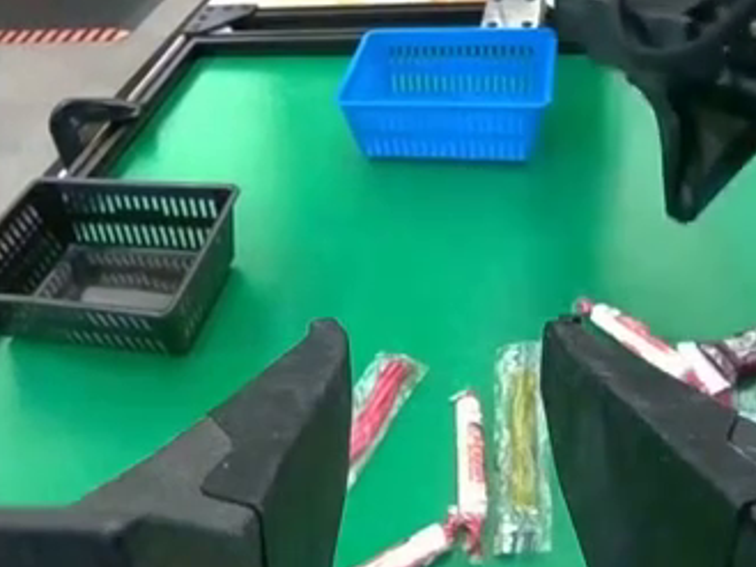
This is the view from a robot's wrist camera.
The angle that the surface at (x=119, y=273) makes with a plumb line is 89 deg.
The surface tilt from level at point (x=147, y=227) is 78 deg.
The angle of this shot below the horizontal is 45 deg.
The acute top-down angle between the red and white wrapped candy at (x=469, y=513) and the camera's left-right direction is 86 deg.
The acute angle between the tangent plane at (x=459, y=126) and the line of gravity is 7 deg.
